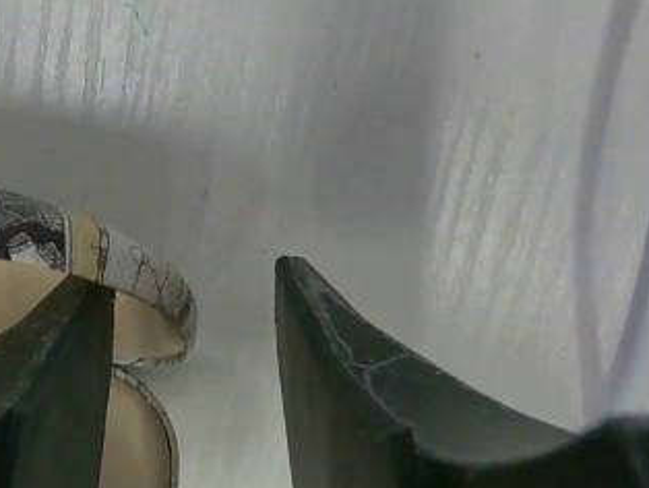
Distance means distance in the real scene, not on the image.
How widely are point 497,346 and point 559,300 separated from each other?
0.048 ft

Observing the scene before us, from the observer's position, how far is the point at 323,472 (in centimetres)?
9.8

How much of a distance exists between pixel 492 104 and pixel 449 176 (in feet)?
0.051

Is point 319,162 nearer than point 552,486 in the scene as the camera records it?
No

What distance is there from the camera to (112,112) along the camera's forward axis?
0.155 meters

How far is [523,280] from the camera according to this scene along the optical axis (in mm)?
161

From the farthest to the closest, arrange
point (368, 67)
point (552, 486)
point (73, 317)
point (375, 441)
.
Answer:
point (368, 67) → point (73, 317) → point (375, 441) → point (552, 486)

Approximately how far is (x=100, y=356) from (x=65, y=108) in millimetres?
57

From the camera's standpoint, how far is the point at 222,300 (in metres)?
0.164

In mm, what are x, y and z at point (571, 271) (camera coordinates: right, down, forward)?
(46, 5, 161)

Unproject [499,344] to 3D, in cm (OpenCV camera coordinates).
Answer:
(3.3, 1.9, 16.5)

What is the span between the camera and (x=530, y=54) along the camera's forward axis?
0.492 ft

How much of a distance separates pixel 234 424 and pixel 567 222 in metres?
0.078

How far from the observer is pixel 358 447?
0.079m

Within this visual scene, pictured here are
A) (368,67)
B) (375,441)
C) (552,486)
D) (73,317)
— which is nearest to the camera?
(552,486)

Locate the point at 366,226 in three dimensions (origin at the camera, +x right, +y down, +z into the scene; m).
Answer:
(0.008, -0.004, 0.159)

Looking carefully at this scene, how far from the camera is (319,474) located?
102 millimetres

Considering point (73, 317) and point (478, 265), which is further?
point (478, 265)

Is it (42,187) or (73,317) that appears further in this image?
(42,187)

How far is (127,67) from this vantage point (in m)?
0.152

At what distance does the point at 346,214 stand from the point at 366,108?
2.1 cm

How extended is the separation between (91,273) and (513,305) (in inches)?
3.39

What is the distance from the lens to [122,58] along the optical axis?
15.2 centimetres
